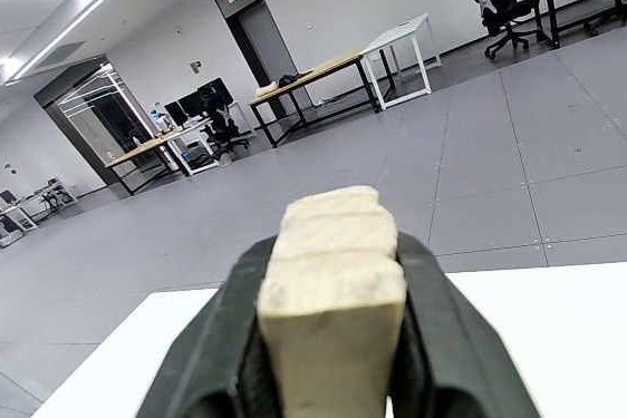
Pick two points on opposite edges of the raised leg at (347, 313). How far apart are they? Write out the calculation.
Physical span ≈ 2.5 cm
Opposite edges: (258, 313), (403, 313)
Span in the image = 403 - 258 = 145 px
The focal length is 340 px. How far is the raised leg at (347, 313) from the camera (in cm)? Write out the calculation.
Depth = focal length × physical span / span in the image = 340 × 2.5 / 145 = 5.9 cm
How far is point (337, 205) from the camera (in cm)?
8.5
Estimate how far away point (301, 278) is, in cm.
6.3
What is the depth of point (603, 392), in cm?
30.1
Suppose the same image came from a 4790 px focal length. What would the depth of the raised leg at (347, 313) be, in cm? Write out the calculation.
Depth = focal length × physical span / span in the image = 4790 × 2.5 / 145 = 82.6 cm
